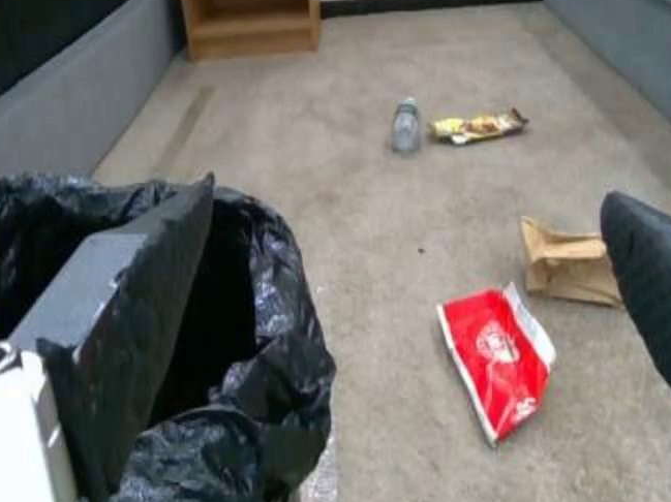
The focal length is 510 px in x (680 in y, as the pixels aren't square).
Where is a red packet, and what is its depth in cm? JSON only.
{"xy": [500, 348], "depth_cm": 59.5}
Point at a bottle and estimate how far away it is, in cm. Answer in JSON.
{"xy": [407, 113], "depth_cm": 104.4}
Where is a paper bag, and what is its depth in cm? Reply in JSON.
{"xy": [570, 262], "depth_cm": 66.3}
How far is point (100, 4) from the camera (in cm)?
120.2
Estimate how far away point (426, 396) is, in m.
0.60
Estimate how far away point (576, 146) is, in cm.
103.6
